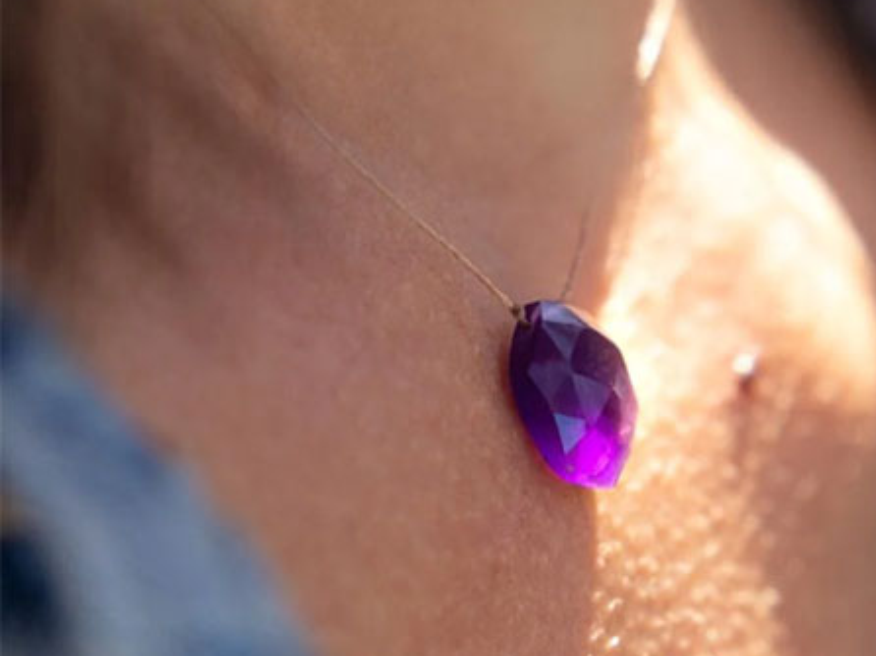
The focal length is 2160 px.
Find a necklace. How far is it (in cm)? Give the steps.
Location: (545, 364)
Opposite edges: (301, 105), (627, 458)
Apparent span = sqrt((627 - 301)**2 + (458 - 105)**2) = 481 px
Actual span ~ 3.6 cm
Distance = focal length * actual span / apparent span = 2160 * 3.6 / 481 = 16.2 cm
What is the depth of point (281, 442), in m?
0.14
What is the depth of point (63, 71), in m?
0.14
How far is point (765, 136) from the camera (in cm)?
20.8
